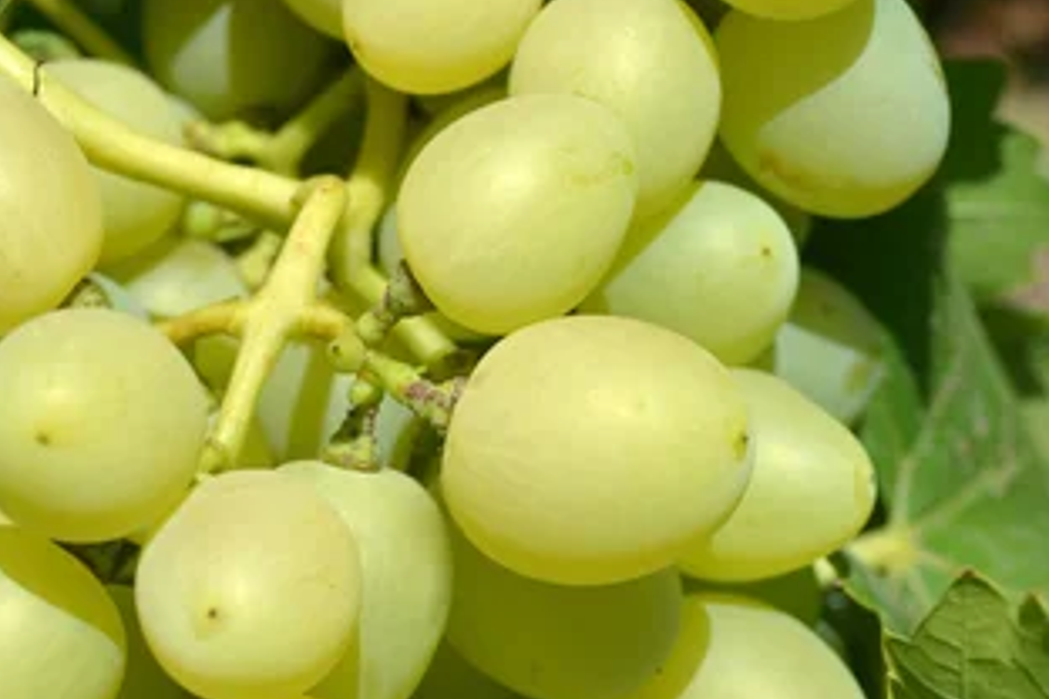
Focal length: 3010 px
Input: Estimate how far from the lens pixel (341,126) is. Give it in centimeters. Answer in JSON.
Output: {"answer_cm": 29.5}
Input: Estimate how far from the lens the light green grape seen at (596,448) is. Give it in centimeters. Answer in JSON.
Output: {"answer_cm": 23.5}
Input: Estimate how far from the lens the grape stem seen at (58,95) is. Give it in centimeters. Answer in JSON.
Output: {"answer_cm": 26.5}
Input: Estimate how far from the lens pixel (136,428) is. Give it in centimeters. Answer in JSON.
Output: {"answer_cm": 23.5}
